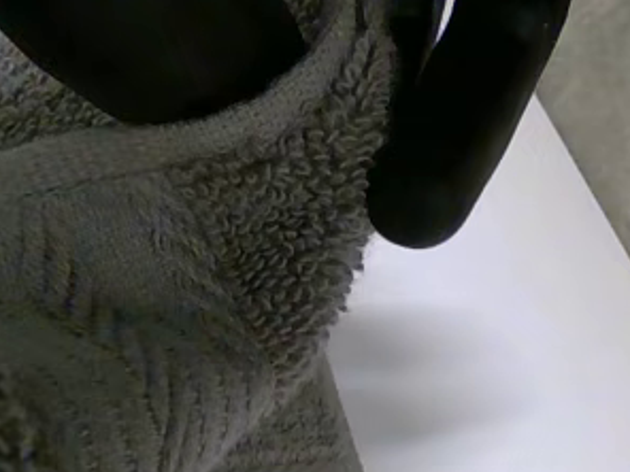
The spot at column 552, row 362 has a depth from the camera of 346 millimetres.
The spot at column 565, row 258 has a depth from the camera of 427 millimetres.
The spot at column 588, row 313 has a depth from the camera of 407 millimetres.
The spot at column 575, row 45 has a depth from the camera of 555 millimetres.
